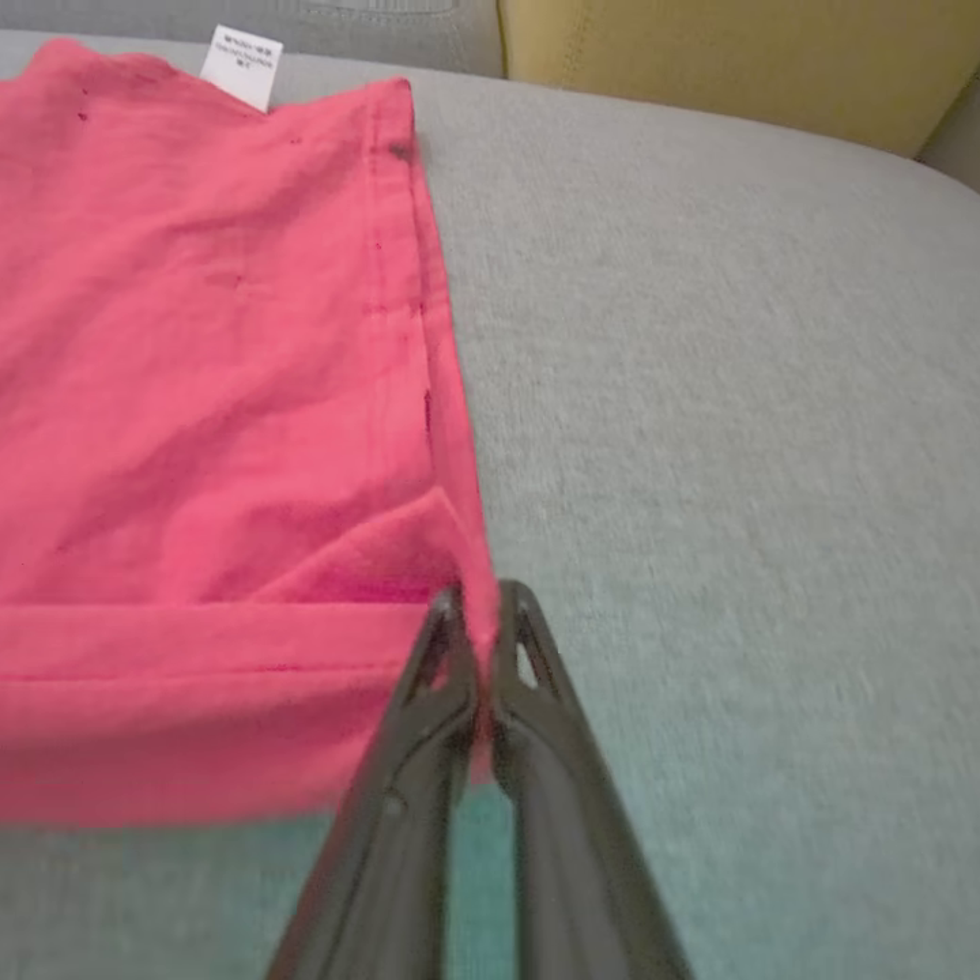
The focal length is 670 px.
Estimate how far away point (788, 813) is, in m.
0.161
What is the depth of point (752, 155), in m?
0.330
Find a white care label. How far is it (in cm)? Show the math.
Location: (244, 52)
Opposite edges: (207, 58), (274, 78)
Span in the image = √((274 - 207)² + (78 - 58)²) = 70 px
True span ≈ 2.9 cm
Depth = focal length × true span / span in the image = 670 × 2.9 / 70 = 27.8 cm
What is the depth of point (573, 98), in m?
0.335
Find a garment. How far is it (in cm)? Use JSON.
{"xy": [44, 512], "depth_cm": 15.7}
